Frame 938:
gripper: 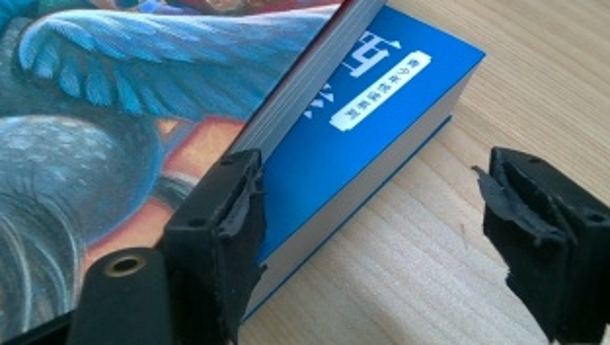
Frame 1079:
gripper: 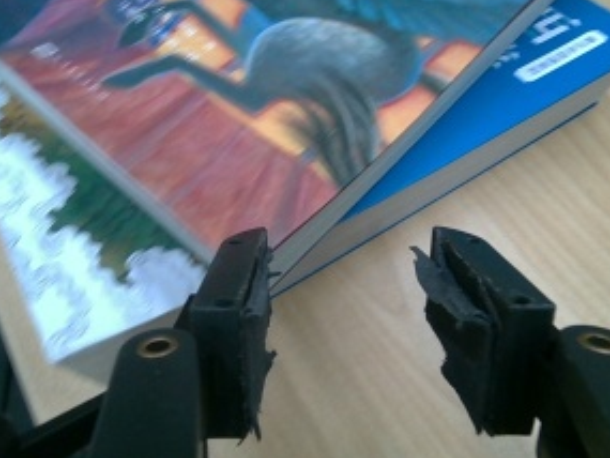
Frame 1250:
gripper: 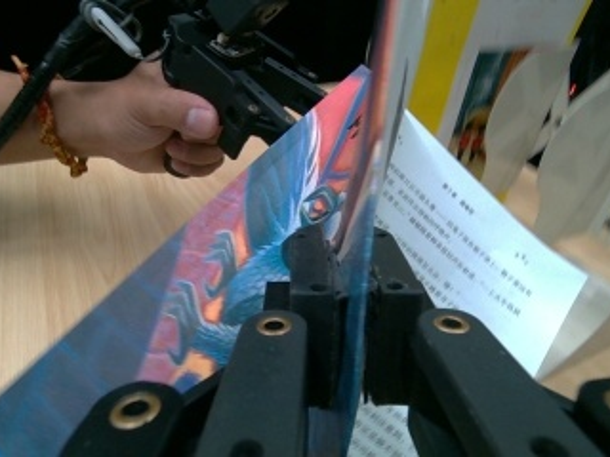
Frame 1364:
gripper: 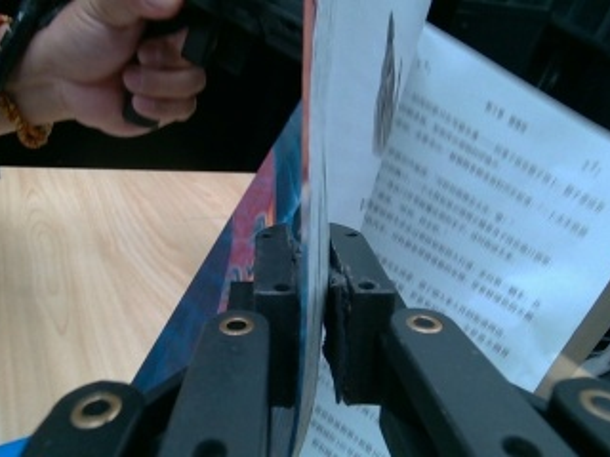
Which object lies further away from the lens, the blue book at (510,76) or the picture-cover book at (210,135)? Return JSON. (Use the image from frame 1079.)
{"result": "blue book"}
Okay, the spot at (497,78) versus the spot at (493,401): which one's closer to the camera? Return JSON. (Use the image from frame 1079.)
{"result": "spot at (493,401)"}
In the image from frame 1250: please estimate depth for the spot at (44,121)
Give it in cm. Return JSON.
{"result_cm": 27.6}
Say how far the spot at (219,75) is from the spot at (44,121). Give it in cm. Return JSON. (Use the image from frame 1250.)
{"result_cm": 14.4}
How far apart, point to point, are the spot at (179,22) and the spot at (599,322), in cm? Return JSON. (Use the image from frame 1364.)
{"result_cm": 34.0}
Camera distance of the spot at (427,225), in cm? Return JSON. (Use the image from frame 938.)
{"result_cm": 15.1}
